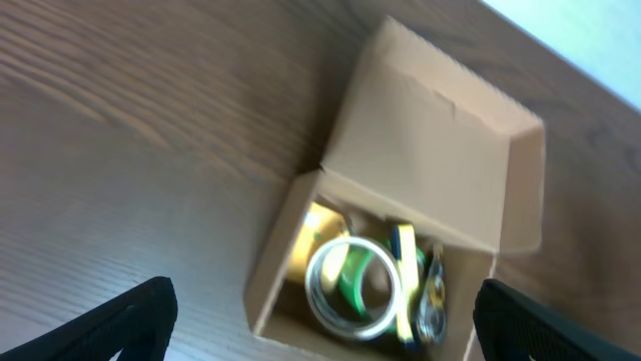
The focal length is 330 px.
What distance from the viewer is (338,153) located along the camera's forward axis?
0.260 m

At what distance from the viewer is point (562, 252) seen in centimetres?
47.1

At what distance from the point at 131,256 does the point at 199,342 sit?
0.105m

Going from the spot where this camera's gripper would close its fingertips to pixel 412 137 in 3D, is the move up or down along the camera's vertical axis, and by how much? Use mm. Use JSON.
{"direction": "up", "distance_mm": 73}

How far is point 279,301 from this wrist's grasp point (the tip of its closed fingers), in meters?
0.261

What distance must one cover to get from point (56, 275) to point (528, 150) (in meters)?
0.458

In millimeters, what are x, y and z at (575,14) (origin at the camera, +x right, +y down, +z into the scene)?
(345, -227, 439)

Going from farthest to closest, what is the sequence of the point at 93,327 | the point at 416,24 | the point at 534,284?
1. the point at 534,284
2. the point at 416,24
3. the point at 93,327

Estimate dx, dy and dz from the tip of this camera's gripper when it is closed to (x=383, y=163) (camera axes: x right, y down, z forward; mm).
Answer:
(51, -48, 177)

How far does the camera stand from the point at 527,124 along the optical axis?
0.334 meters

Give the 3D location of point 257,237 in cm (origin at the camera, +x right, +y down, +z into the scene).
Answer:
(-6.7, 5.8, 33.5)

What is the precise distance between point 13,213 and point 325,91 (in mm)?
308

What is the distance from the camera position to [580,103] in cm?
49.8

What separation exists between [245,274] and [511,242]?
25.7 centimetres

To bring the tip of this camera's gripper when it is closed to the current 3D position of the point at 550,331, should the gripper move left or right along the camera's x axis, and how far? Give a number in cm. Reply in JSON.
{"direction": "right", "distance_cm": 4.7}

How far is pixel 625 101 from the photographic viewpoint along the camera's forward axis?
532 millimetres

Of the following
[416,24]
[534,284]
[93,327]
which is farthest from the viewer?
[534,284]

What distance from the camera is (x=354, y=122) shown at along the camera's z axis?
0.272m

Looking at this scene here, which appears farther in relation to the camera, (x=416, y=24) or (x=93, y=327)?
(x=416, y=24)

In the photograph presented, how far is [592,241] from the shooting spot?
0.491 m

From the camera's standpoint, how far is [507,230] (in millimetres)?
306

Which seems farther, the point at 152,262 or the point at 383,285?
the point at 383,285

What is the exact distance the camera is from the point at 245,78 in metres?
0.339

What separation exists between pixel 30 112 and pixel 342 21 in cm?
31.9

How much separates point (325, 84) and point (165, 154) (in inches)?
7.21

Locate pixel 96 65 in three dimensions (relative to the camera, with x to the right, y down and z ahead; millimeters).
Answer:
(-209, -106, 297)

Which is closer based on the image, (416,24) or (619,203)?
(416,24)
